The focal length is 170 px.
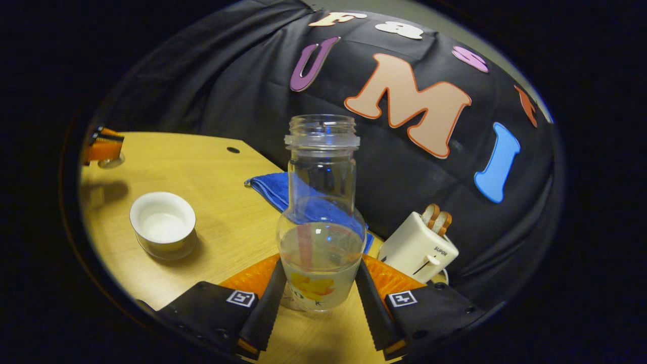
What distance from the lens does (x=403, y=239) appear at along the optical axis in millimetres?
282

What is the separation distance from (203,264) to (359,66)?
69.9 cm

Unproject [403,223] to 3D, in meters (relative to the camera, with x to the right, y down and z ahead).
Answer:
(0.200, 0.107, 0.362)

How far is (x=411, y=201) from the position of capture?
0.415 m

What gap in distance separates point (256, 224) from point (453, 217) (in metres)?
0.528

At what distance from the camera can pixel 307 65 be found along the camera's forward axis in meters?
0.456

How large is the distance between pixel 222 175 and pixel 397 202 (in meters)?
0.503

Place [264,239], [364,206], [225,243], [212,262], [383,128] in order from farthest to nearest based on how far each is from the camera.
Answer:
[364,206], [383,128], [264,239], [225,243], [212,262]

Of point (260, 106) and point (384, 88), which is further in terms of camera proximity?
point (260, 106)

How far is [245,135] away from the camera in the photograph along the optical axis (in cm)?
65.9

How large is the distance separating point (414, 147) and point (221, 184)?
20.58 inches

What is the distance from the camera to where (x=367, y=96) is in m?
0.412

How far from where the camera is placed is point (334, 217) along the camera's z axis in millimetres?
81

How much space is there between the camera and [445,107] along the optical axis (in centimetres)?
31.8

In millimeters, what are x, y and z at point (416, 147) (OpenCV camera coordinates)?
(259, -123, 386)

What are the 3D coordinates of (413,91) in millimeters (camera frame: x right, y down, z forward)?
(269, -325, 349)

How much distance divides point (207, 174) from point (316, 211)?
40.3cm

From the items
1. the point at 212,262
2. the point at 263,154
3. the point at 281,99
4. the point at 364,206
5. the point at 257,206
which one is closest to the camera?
the point at 212,262

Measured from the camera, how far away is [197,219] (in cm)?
20.5

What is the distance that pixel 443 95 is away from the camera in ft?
1.014

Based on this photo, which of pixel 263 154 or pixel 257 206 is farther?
pixel 263 154

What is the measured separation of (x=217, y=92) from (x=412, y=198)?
1.060 meters

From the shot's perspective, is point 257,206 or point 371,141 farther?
point 371,141
